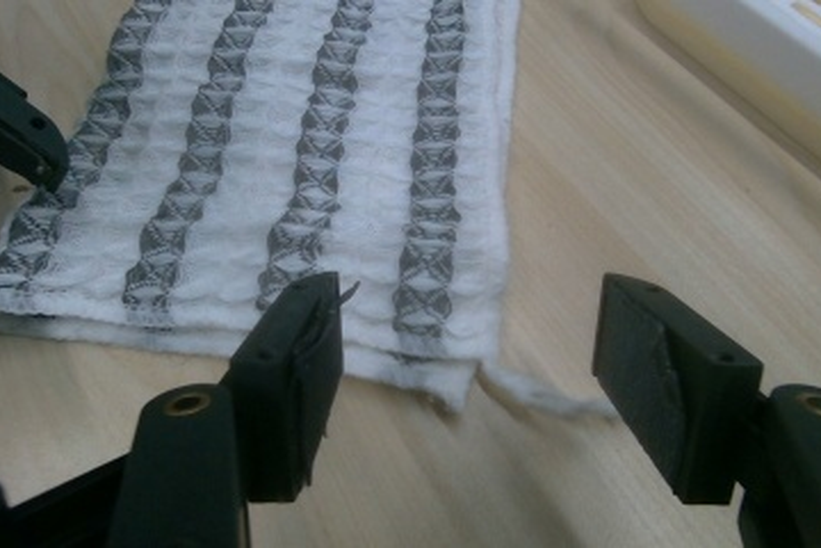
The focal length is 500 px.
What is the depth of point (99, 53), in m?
0.18
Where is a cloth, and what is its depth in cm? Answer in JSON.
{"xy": [288, 144], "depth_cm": 15.2}
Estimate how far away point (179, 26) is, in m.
0.17
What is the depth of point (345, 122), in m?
0.16
